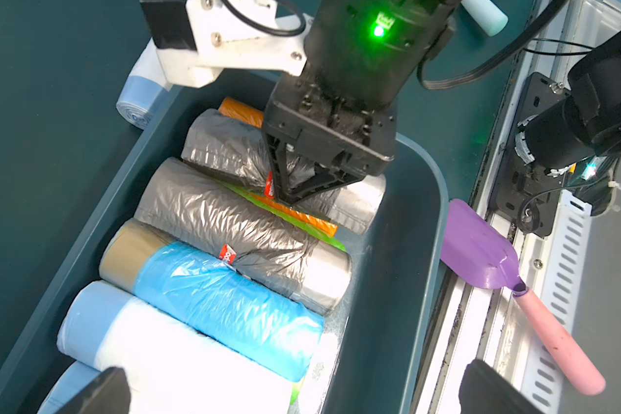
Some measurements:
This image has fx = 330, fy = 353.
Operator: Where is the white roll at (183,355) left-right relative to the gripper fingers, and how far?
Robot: Roughly 67 mm to the left.
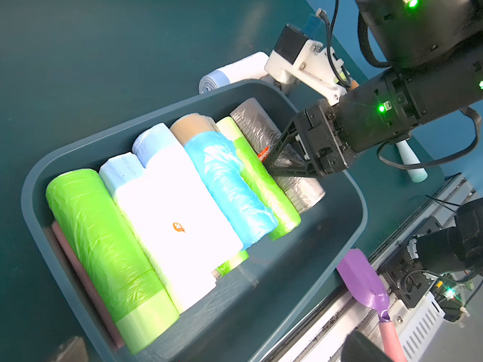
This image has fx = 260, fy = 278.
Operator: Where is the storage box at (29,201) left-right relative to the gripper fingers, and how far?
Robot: Roughly 148 mm to the left.
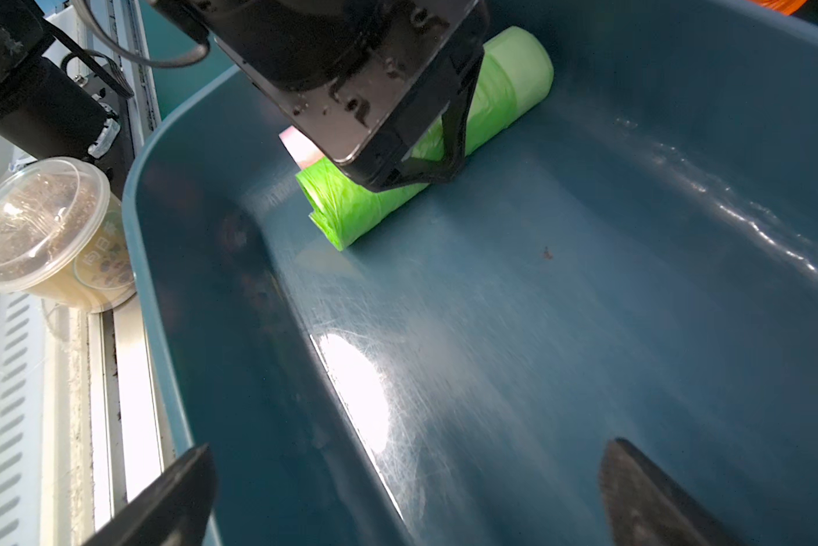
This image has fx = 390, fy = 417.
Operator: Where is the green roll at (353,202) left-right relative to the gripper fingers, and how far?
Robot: Roughly 25 mm to the left.
